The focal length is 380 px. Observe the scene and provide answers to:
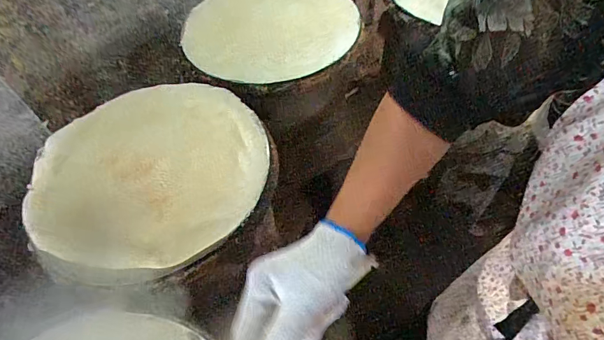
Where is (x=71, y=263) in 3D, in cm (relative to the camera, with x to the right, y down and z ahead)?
(-31.7, 12.8, 52.1)

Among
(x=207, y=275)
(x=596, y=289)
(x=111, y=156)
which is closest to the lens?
(x=596, y=289)

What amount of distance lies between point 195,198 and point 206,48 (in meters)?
0.580

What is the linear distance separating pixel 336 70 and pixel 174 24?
0.518 metres

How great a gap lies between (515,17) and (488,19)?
0.022m

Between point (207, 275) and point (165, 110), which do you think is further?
point (165, 110)

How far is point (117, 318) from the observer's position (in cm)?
49.3

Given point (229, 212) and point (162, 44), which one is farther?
point (162, 44)

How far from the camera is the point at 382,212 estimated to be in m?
0.399

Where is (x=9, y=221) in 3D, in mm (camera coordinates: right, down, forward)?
(-571, 101, 742)

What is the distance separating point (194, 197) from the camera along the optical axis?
0.592 m

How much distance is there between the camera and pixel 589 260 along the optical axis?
0.244 metres

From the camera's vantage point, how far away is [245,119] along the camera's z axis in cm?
67.4

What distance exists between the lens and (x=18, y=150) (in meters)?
0.733

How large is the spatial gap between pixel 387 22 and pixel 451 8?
555mm

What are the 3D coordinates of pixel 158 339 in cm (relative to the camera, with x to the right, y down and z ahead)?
(-18.0, 21.2, 47.6)

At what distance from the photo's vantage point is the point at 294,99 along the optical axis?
2.571ft

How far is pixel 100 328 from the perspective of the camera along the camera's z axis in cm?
48.8

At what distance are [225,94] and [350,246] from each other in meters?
0.457

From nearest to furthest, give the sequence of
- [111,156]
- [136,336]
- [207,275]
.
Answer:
[136,336] → [207,275] → [111,156]

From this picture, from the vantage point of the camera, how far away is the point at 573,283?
0.840 feet

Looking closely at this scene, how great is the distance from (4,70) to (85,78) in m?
0.157
